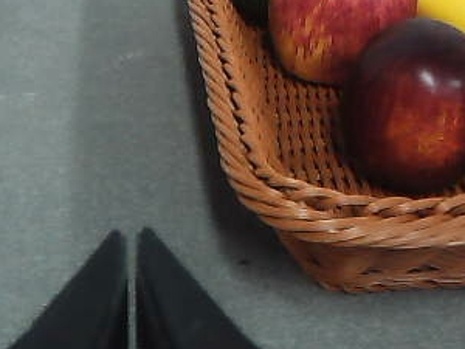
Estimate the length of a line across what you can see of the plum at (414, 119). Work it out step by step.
True size: about 6.8 cm
Edges: (381, 186), (459, 31)
Size in the image = sqrt((459 - 381)^2 + (186 - 31)^2) = 174 px
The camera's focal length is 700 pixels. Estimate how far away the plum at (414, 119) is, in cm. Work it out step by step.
Distance = focal length * true size / size in the image = 700 * 6.8 / 174 = 27.4 cm
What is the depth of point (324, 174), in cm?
30.0
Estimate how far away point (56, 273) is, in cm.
26.9
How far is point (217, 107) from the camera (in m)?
0.259
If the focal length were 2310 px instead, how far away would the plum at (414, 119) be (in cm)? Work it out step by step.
Distance = focal length * true size / size in the image = 2310 * 6.8 / 174 = 90.3 cm
